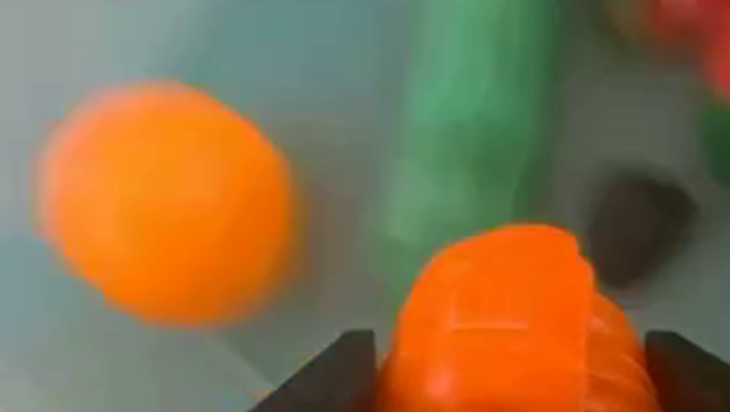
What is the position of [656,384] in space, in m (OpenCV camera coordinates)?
(0.036, 0.022, 0.092)

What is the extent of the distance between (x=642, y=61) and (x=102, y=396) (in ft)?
0.584

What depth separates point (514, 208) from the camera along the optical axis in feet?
0.547

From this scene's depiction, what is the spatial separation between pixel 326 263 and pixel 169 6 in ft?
0.313

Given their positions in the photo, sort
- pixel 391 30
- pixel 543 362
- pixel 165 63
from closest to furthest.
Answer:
1. pixel 543 362
2. pixel 391 30
3. pixel 165 63

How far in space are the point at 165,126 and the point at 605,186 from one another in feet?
0.329

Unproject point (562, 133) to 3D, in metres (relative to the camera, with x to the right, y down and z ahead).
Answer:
(0.048, -0.017, 0.183)

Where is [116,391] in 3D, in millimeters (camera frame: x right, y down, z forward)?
(-72, 55, 234)

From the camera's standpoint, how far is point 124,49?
248mm

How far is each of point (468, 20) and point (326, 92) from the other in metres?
0.056

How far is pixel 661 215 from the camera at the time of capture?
16.8 cm

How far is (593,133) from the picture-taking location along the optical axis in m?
0.181

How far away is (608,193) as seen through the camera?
17.5cm

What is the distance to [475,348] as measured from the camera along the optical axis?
9.2cm

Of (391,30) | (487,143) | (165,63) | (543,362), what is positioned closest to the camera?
(543,362)

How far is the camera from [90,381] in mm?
239

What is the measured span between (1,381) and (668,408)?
22.6cm

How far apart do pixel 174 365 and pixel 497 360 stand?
154mm

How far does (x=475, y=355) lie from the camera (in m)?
0.091

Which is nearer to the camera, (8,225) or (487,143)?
(487,143)

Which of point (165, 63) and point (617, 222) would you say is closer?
point (617, 222)

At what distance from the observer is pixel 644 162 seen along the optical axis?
177mm
